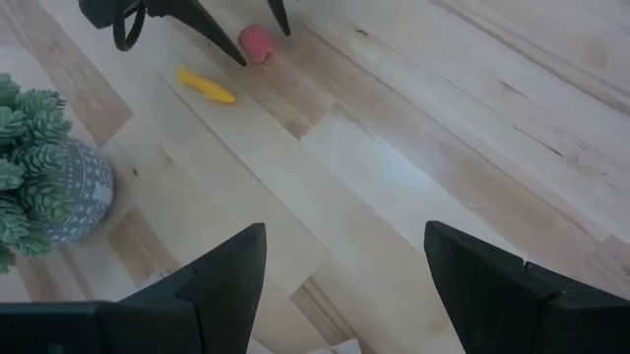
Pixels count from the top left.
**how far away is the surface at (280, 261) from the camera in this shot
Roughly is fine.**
About 24 cm from the camera.

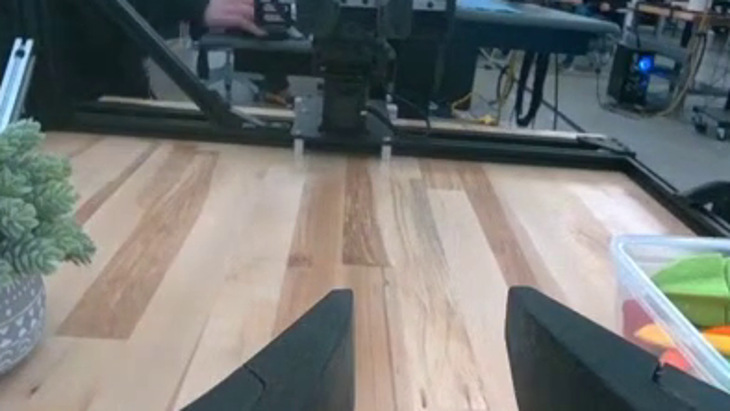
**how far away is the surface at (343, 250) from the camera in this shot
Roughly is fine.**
About 51 cm from the camera.

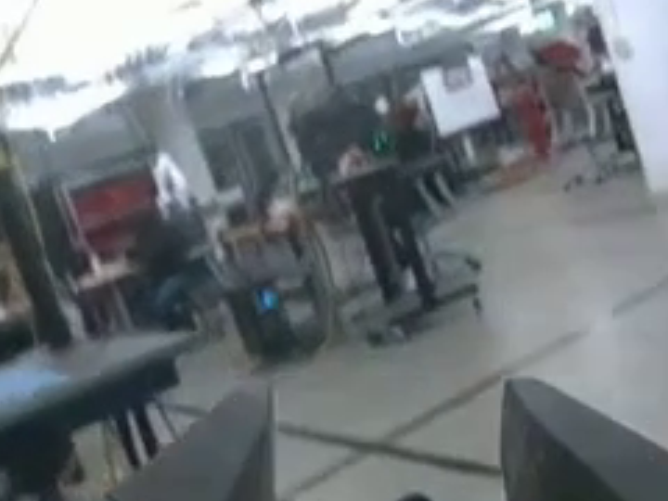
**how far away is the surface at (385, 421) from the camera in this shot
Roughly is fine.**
About 390 cm from the camera.

